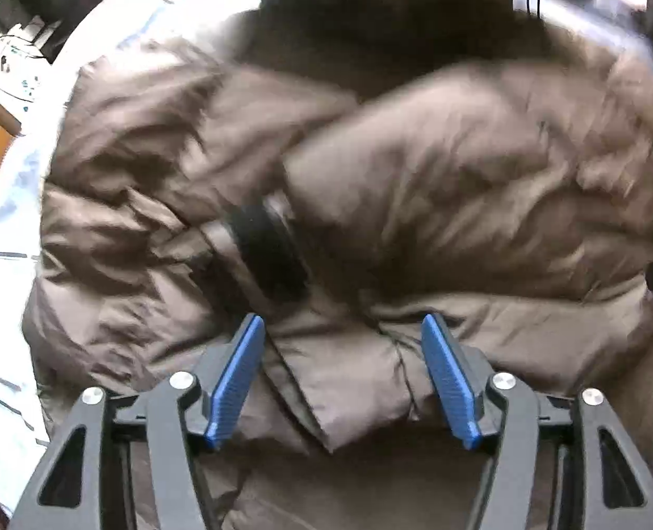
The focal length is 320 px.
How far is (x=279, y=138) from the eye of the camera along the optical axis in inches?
7.11

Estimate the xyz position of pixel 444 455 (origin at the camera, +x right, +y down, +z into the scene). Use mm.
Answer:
(65, 111, 151)

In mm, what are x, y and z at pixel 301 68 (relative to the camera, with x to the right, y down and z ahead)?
(-19, -141, 201)

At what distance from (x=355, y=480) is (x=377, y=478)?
0.48 inches

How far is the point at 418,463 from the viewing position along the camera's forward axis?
0.151 metres

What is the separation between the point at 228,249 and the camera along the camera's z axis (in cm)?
14.9

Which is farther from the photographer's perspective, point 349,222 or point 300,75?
point 300,75

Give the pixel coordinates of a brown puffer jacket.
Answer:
(472, 175)

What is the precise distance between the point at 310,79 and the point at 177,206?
125 mm

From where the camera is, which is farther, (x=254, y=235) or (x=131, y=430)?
(x=254, y=235)

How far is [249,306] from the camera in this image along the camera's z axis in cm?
16.3

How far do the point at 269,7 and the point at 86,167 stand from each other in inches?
8.18

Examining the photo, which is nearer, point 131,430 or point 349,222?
point 131,430

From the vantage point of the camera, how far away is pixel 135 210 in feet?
0.577

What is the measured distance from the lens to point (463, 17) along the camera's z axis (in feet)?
0.555

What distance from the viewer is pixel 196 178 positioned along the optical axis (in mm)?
182

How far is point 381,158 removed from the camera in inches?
5.47

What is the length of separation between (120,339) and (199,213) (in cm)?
9.5

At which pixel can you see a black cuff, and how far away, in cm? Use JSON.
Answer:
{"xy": [267, 253], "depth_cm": 15.0}
